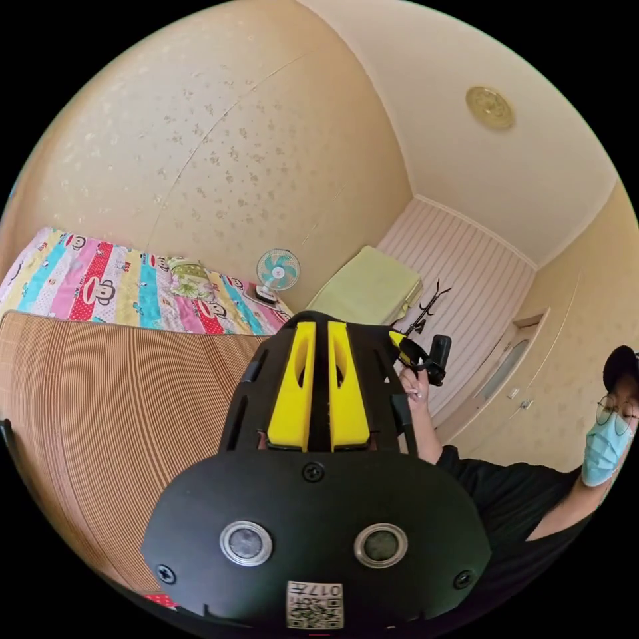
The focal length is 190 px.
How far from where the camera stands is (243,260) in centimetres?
162.4

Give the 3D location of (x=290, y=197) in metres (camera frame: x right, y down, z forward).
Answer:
(-0.291, -1.208, 1.524)

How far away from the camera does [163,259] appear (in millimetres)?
1074

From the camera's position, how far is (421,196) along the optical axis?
2.555 m

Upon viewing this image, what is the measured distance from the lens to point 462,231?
7.327 ft

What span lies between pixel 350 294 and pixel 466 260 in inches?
72.78

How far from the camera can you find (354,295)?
245.5 centimetres

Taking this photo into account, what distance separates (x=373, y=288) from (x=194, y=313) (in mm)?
2054

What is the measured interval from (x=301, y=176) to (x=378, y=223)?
4.989ft

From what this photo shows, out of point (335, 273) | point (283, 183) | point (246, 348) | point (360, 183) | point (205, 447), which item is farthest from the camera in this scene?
point (335, 273)

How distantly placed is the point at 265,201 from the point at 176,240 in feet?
2.719

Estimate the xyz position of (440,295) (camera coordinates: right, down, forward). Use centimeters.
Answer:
(167.5, -41.2, 230.5)

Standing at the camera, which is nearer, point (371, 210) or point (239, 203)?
point (239, 203)

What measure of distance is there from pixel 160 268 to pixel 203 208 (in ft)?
1.849

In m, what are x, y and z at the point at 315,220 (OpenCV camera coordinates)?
(-0.060, -1.138, 1.864)

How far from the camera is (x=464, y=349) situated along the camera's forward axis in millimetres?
2077

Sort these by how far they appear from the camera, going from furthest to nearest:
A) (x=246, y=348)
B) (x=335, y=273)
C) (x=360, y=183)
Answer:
1. (x=335, y=273)
2. (x=360, y=183)
3. (x=246, y=348)

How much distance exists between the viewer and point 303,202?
5.374 ft

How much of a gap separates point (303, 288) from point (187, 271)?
149.9 centimetres

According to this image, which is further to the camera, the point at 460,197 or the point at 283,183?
the point at 460,197

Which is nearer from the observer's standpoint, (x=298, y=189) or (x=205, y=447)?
(x=205, y=447)

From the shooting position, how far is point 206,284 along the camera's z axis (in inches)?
46.02

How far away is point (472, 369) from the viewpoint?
1994mm
